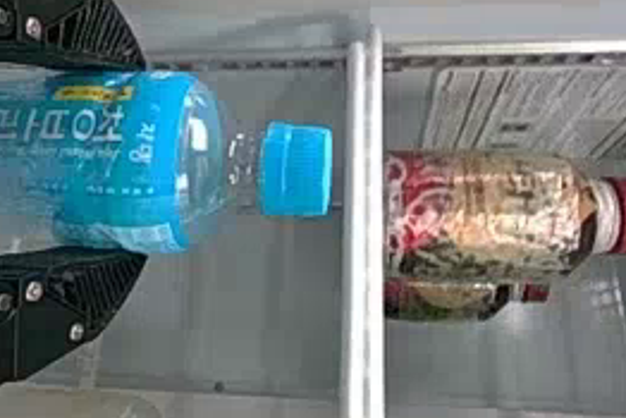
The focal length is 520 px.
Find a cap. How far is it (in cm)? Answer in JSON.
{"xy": [295, 187], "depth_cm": 17.5}
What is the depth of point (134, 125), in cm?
15.9
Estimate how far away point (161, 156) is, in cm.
15.9
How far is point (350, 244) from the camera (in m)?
0.204
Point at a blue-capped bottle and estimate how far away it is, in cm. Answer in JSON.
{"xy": [108, 158], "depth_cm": 15.7}
